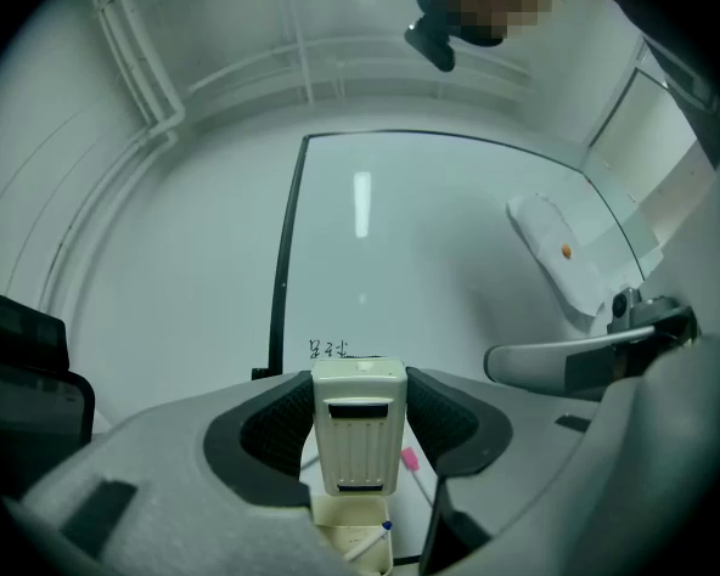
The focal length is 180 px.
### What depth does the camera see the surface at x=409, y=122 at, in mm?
~1045 mm

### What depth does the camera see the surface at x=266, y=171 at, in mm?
~848 mm

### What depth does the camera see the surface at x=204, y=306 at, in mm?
~568 mm

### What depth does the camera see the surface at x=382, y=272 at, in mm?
~256 mm

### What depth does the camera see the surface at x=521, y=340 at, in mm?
~215 mm

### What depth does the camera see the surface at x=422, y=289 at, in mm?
~246 mm

